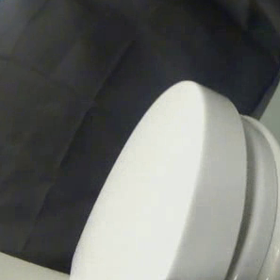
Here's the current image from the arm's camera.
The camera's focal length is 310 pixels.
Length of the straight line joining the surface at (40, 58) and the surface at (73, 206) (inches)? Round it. 24 inches
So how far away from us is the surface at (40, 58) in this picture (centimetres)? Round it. 100 centimetres
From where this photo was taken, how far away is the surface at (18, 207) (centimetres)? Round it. 108 centimetres
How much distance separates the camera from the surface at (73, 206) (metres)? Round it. 1.09 metres
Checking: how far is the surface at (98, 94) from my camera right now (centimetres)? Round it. 102 centimetres
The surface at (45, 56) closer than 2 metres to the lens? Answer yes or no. Yes
